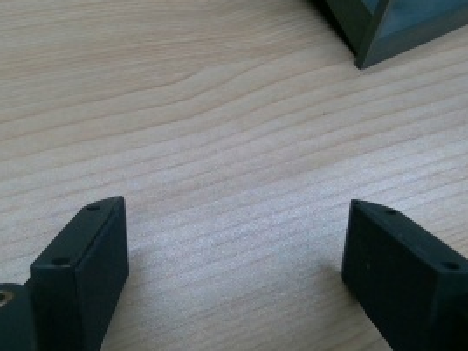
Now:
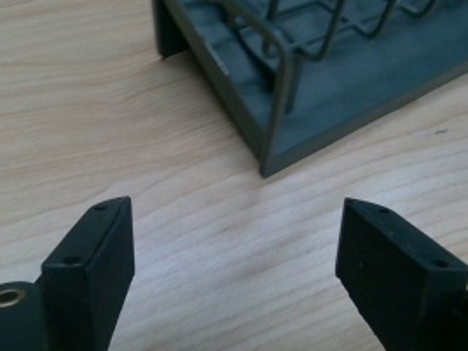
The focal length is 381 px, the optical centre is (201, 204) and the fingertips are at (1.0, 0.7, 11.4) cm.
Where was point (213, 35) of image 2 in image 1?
out of view
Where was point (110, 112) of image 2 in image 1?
[192, 6]
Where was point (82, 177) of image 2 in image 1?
[169, 62]
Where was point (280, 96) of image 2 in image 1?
out of view
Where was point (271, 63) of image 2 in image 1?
out of view
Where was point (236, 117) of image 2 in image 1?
[332, 9]
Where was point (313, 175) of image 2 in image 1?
[414, 68]
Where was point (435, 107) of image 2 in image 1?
out of view
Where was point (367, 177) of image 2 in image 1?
out of view
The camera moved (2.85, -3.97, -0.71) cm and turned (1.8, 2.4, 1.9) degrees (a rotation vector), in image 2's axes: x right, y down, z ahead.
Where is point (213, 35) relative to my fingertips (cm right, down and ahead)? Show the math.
Match in image 1: out of view, so can't triangulate
Depth ≈ 15.6 cm
Right of the camera = (x - centre x) × depth / focal length = (213 - 201) × 15.6 / 381 = 0.5 cm
Down from the camera = (y - centre y) × depth / focal length = (35 - 204) × 15.6 / 381 = -6.9 cm
From the fingertips = (right, down, depth) - fingertips = (0.5, -6.9, 15.6) - (1.0, 0.7, 11.4) = (-0.5, -7.6, 4.2) cm
Is that point where the fingertips would close? no
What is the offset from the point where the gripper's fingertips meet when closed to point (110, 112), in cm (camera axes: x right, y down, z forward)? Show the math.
Match in image 1: (192, 6)
Lens distortion: small
With the camera's turn undone = (192, 6) rotated by (-1.8, -2.4, -1.9) degrees = (170, 21)
Shift in y = 21 - 112 = -91 px
Pixels from centre = 21 - 204 = -183 px
Depth = (focal length × move down - pixels from centre × move ahead) / shift = (381 × (-3.97) - (-183) × (-0.71)) / (-91) = (-1512.57 - 129.93) / (-91) = -1642.5 / (-91) = 18.0 cm
Right of the camera = (x - centre x) × depth / focal length = (110 - 201) × 18.0 / 381 = -4.3 cm
Down from the camera = (y - centre y) × depth / focal length = (112 - 204) × 18.0 / 381 = -4.3 cm
From the fingertips = (right, down, depth) - fingertips = (-4.3, -4.3, 18.0) - (1.0, 0.7, 11.4) = (-5.3, -5.0, 6.6) cm
Is that point where the fingertips would close? no
